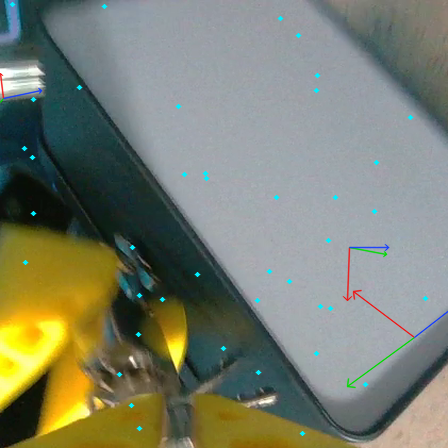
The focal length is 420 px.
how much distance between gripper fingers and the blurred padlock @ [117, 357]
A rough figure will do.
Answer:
Approximately 2 centimeters.
